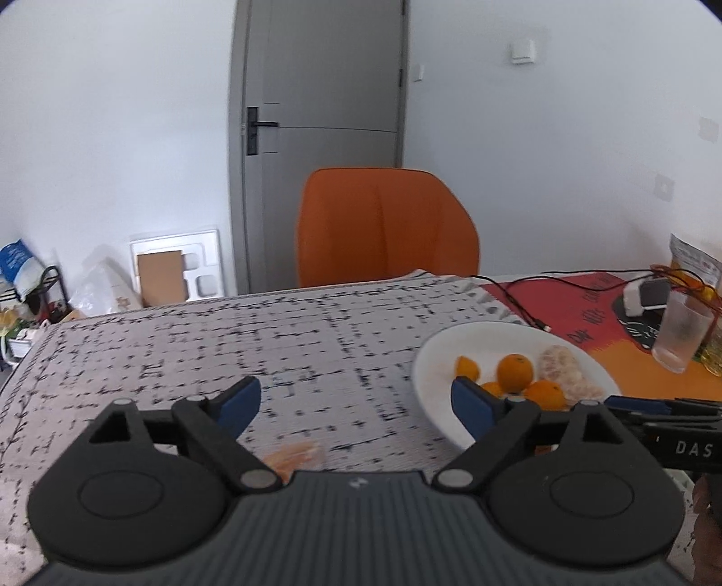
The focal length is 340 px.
### How far off is the counter located at (190, 352) from whoever took this picture, in cm?
About 33 cm.

### What's the spatial distance between the point at (119, 104) and the point at (588, 379), in cm?
About 184 cm.

### I wonder if the point at (284, 250) is further away from the camera than the point at (237, 535). (yes/no)
Yes.

### Could you estimate how much farther the point at (119, 104) is from the camera than the point at (350, 176), in cm?
About 32 cm.

